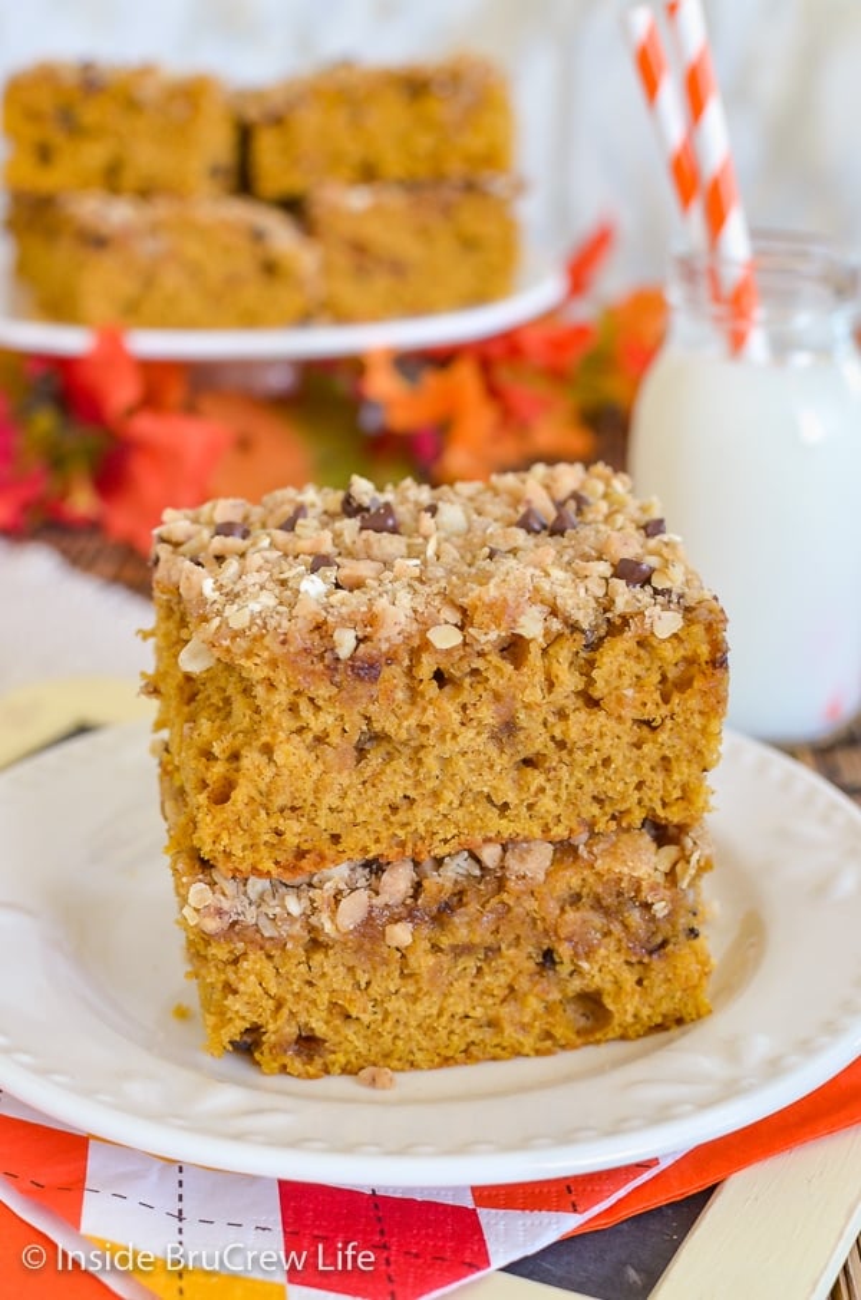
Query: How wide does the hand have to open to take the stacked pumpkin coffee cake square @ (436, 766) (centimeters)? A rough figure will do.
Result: 7
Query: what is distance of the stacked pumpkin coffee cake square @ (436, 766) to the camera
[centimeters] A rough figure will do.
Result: 28
